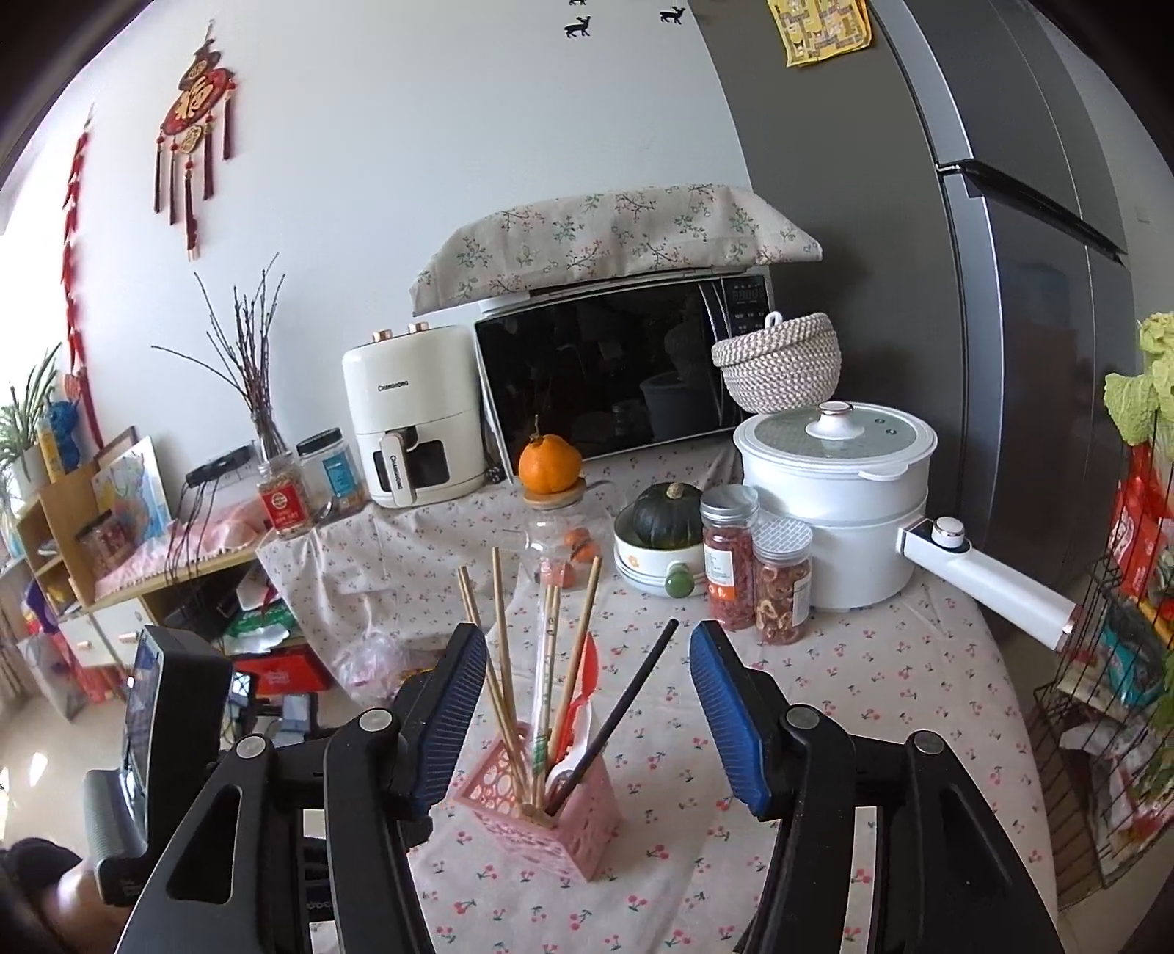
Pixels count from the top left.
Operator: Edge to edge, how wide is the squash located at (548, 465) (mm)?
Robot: approximately 76 mm
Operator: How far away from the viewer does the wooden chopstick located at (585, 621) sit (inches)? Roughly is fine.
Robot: approximately 9 in
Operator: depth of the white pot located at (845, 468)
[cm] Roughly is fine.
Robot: approximately 35 cm
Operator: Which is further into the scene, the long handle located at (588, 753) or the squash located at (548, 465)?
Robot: the squash
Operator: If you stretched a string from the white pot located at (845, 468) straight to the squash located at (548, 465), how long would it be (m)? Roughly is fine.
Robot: approximately 0.33 m
